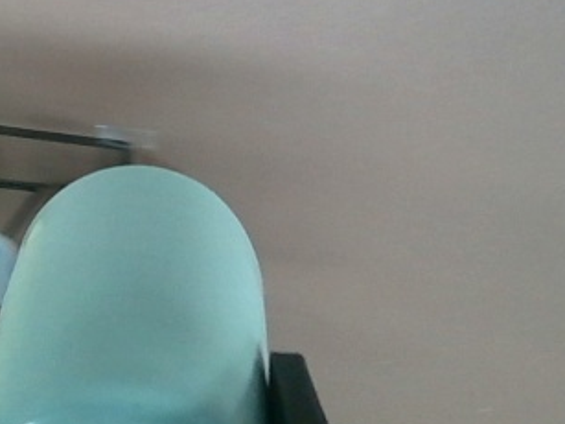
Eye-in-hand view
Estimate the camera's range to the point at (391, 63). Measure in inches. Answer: 14.9 in
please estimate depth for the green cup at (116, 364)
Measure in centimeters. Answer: 12.5 cm
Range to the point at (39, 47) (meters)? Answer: 0.350 m
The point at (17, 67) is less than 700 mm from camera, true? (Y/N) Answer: Y
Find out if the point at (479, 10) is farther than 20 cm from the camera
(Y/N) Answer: Y
